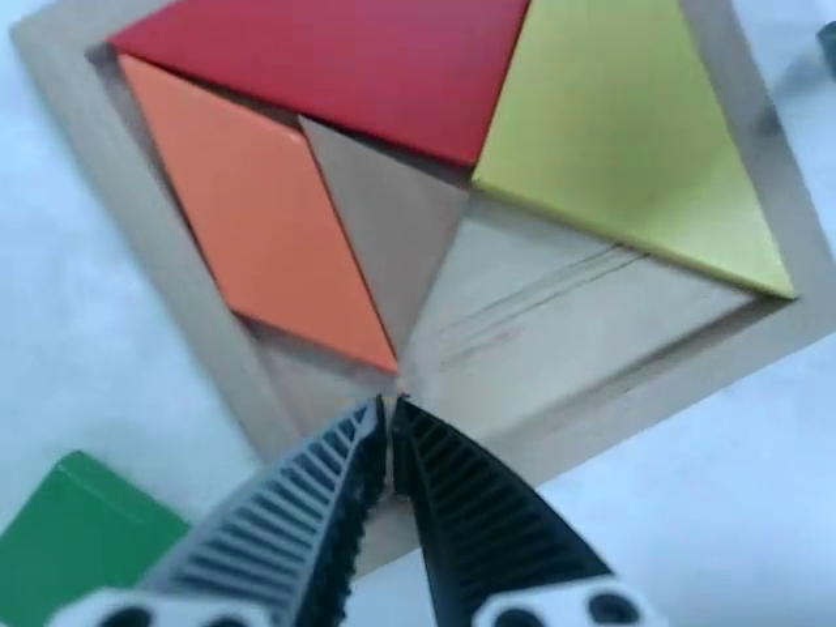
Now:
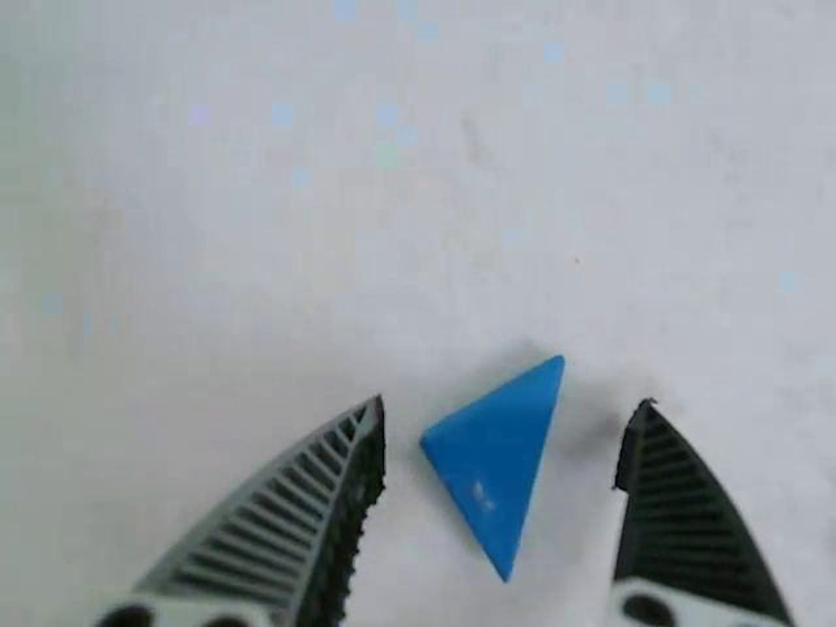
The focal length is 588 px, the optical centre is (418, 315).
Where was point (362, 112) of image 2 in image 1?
out of view
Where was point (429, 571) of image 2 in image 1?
out of view
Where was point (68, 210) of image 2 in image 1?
out of view
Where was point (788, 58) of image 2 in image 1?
out of view
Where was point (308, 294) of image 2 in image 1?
out of view
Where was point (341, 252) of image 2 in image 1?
out of view
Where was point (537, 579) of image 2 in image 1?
out of view
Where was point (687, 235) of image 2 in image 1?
out of view
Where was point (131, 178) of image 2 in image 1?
out of view
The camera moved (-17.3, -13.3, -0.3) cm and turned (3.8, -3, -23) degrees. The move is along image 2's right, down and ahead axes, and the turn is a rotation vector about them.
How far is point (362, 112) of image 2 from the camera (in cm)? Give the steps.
In image 1: out of view, so can't triangulate
Depth by eye: about 11.6 cm
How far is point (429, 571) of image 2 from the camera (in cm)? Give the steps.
In image 1: out of view, so can't triangulate
Depth by eye: about 12.3 cm
